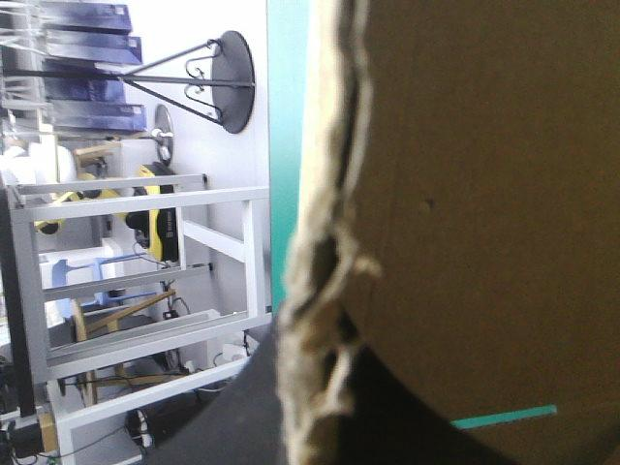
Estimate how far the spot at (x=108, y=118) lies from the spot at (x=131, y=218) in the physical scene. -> 1.71 m.
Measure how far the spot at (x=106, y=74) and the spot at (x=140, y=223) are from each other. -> 1.79 m.
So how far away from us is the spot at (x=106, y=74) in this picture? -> 2.07 m.
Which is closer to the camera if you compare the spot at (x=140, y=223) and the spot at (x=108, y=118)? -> The spot at (x=108, y=118).
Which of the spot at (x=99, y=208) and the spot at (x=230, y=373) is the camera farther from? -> The spot at (x=230, y=373).
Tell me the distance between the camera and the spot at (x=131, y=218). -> 3.66 m.
